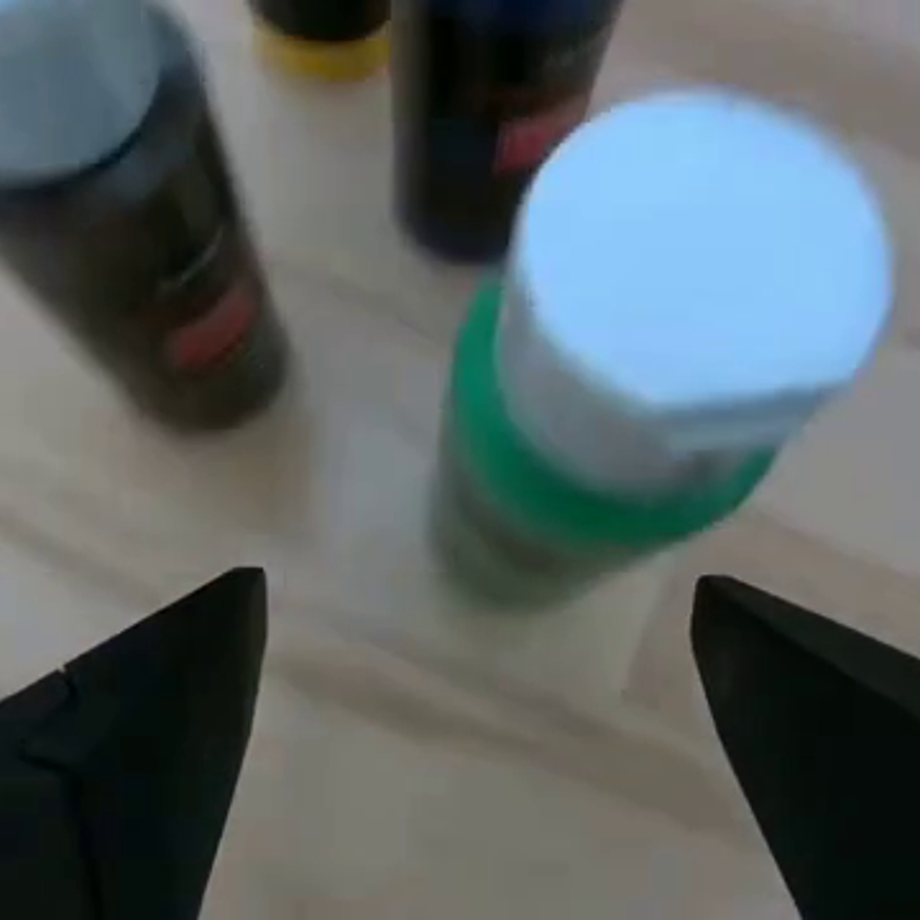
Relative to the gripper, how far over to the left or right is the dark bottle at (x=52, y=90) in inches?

1.7 left

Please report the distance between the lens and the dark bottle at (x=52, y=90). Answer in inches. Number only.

2.9

